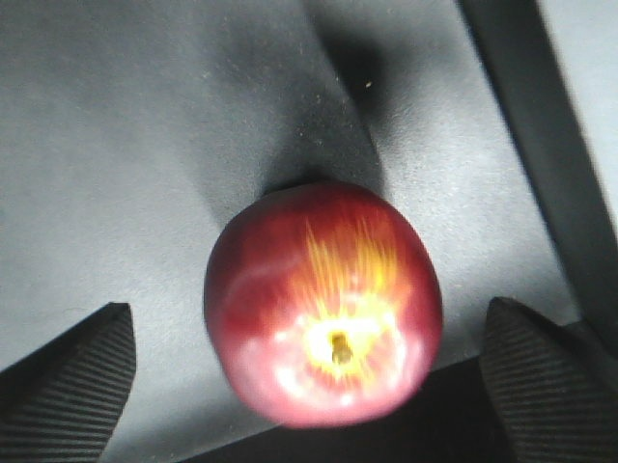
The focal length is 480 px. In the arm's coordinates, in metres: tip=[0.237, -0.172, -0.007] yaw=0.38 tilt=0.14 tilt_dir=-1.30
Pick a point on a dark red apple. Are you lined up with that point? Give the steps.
Dark red apple: pixel (324, 305)
Where the gripper would land: (310, 329)
Error right in the image ≈ 0.004 m
Error up in the image ≈ 0.006 m
Image right, in the arm's axes = (cos(yaw), sin(yaw)) = (cos(0.38), sin(0.38)) = (0.929, 0.371)
Image up, in the arm's axes = (-sin(yaw), cos(yaw)) = (-0.371, 0.929)
Move = error right × image right + error up × image up = 0.004 × (0.929, 0.371) + 0.006 × (-0.371, 0.929) = (0.001, 0.007) m
Goal = tip + move = (0.237, -0.172) + (0.001, 0.007) = (0.238, -0.165) m
Distance to move = √(0.001² + 0.007²) = 0.007 m
Lined up (within 0.02 m)? 0.007 < 0.02, so yes
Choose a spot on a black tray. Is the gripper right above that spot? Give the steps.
Black tray: pixel (144, 146)
Where the gripper would land: (310, 329)
Error right in the image ≈ -0.062 m
Error up in the image ≈ 0.020 m
Image right, in the arm's axes = (cos(yaw), sin(yaw)) = (cos(0.38), sin(0.38)) = (0.929, 0.371)
Image up, in the arm's axes = (-sin(yaw), cos(yaw)) = (-0.371, 0.929)
Move = error right × image right + error up × image up = -0.062 × (0.929, 0.371) + 0.020 × (-0.371, 0.929) = (-0.065, -0.004) m
Goal = tip + move = (0.237, -0.172) + (-0.065, -0.004) = (0.172, -0.176) m
Distance to move = √((-0.065)² + (-0.004)²) = 0.065 m
Lined up (within 0.02 m)? 0.065 ≥ 0.02, so no
